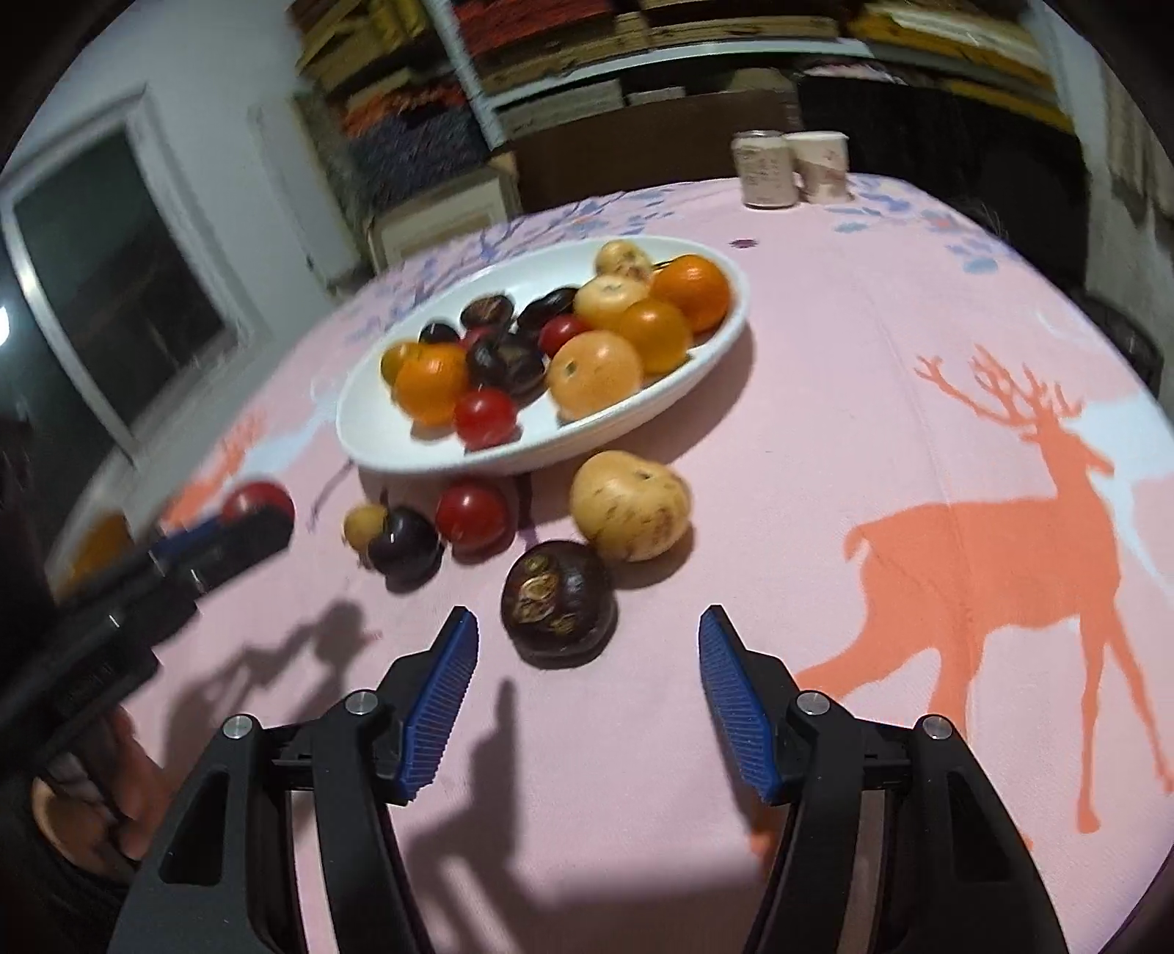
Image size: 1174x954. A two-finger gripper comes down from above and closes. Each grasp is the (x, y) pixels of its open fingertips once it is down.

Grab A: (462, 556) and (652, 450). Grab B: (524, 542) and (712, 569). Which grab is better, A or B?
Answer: B

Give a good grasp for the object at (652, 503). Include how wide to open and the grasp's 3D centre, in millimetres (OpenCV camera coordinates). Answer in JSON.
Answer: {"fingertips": [[486, 600], [723, 515]], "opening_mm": 89, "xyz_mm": [4, 20, 154]}

